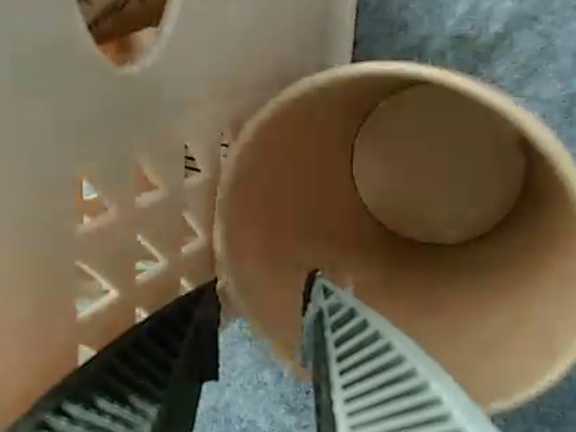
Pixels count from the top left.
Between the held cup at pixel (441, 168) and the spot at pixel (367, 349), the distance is 11.6 centimeters.
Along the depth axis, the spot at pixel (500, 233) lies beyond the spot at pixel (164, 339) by 8.8 centimeters.
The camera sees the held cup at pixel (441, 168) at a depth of 21.2 centimeters.
